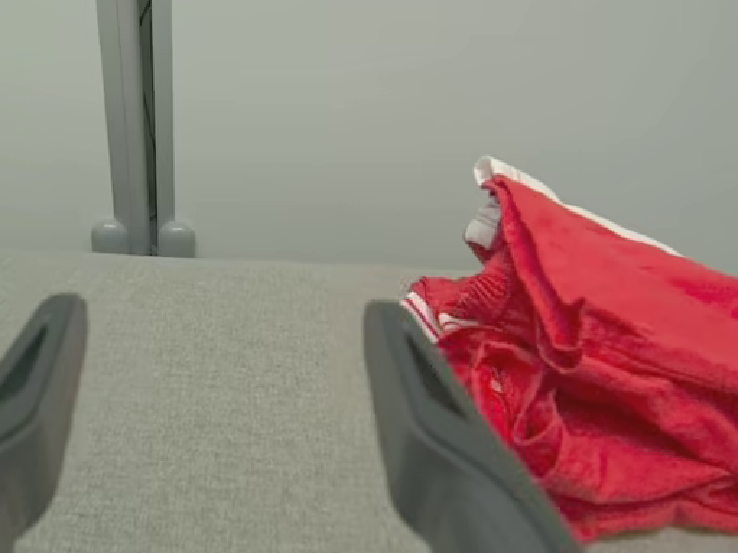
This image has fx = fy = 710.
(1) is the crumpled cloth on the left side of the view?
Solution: no, it's on the right
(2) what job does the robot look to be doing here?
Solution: probably picking up or folding clothing
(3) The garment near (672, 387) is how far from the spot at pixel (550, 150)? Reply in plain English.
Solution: Between the spot at pixel (550, 150) and the garment near (672, 387), the distance is 46.9cm.
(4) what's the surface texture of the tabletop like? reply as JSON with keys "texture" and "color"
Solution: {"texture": "woven, fabric-like", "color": "grey"}
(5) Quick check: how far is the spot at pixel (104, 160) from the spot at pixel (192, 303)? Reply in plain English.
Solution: As the crow flies, the spot at pixel (104, 160) to the spot at pixel (192, 303) is 35.8cm.
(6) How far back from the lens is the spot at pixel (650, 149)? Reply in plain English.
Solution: The photo places the spot at pixel (650, 149) at a depth of 73.4cm.
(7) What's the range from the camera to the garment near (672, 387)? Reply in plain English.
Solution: Relative to the camera, the garment near (672, 387) sits at a depth of 28.9cm.
